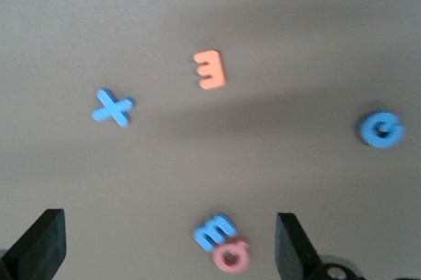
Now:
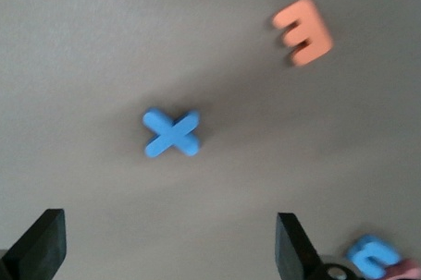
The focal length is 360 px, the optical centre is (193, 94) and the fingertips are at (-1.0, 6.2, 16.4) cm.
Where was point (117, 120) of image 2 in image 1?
[80, 89]
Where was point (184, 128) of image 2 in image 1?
[122, 108]
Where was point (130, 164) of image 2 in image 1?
[79, 121]
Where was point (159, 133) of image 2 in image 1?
[105, 106]
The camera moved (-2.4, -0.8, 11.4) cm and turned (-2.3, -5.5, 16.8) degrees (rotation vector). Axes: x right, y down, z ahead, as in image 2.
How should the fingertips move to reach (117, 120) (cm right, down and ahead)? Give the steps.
Same point in image 1: (80, 89)
Lens distortion: small
Without the rotation = (80, 89) rotated by (2.3, 5.5, -16.8) degrees = (118, 102)
Shift in y = 102 - 120 = -18 px
Pixels from centre = 102 - 94 = 8 px
Depth = (focal length * move down - pixels from centre * move ahead) / shift = (360 * (-0.8) - 8 * 11.4) / (-18) = (-288 - 91.2) / (-18) = -379.2 / (-18) = 21.1 cm
Right of the camera = (x - centre x) * depth / focal length = (117 - 193) * 21.1 / 360 = -4.5 cm
Down from the camera = (y - centre y) * depth / focal length = (120 - 94) * 21.1 / 360 = 1.5 cm
Offset = (right, down, depth) - fingertips = (-4.5, 1.5, 21.1) - (-1.0, 6.2, 16.4) = (-3.5, -4.7, 4.7) cm
Between the fingers? no
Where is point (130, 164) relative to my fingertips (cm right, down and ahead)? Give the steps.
Same point in image 1: (79, 121)
Lens distortion: small
Without the rotation = (79, 121) rotated by (2.3, 5.5, -16.8) degrees = (126, 132)
Shift in y = 132 - 164 = -32 px
Pixels from centre = 132 - 94 = 38 px
Depth = (focal length * move down - pixels from centre * move ahead) / shift = (360 * (-0.8) - 38 * 11.4) / (-32) = (-288 - 433.2) / (-32) = -721.2 / (-32) = 22.5 cm
Right of the camera = (x - centre x) * depth / focal length = (130 - 193) * 22.5 / 360 = -3.9 cm
Down from the camera = (y - centre y) * depth / focal length = (164 - 94) * 22.5 / 360 = 4.4 cm
Offset = (right, down, depth) - fingertips = (-3.9, 4.4, 22.5) - (-1.0, 6.2, 16.4) = (-2.9, -1.8, 6.1) cm
Between the fingers? no
